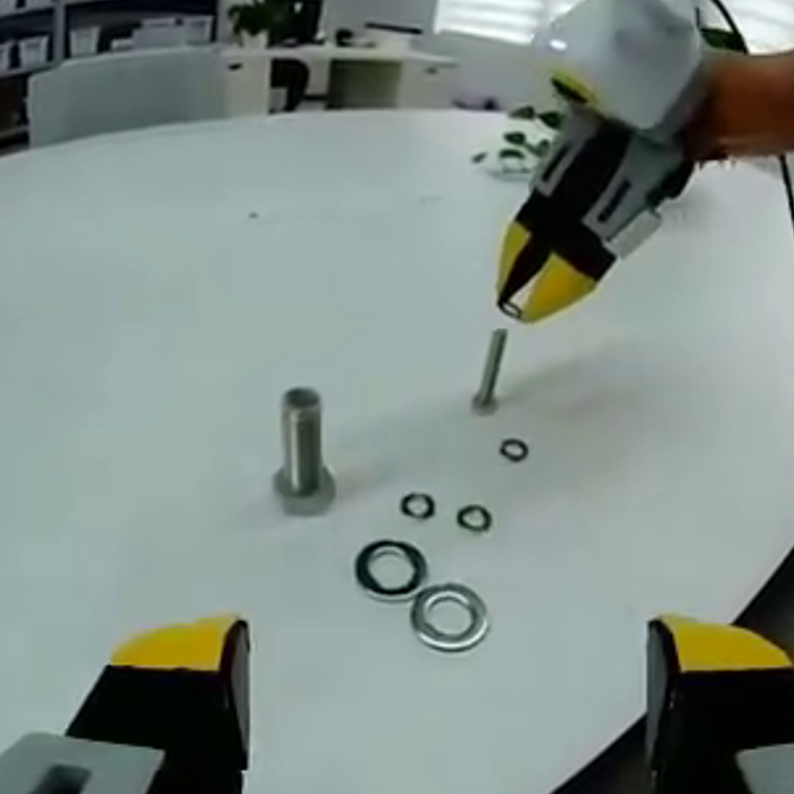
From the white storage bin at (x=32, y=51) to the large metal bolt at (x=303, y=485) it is 176 inches.
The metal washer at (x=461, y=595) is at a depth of 10 inches.
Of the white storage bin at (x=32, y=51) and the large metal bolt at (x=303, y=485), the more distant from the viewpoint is the white storage bin.
